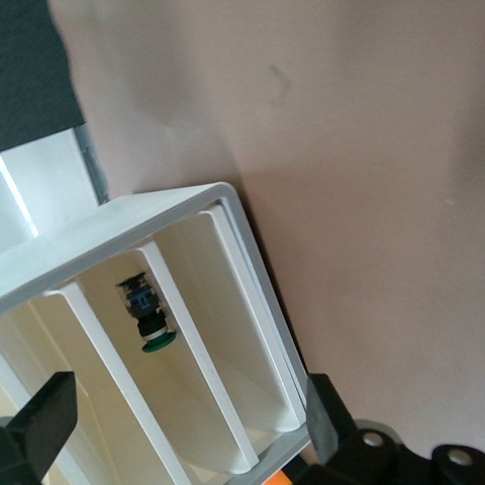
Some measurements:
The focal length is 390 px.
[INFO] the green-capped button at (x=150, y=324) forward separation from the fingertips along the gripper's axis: 0.236 metres.
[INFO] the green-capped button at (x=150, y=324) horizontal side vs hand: Left.
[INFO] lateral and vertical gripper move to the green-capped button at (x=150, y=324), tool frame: 0.058 metres left; 0.039 metres down.
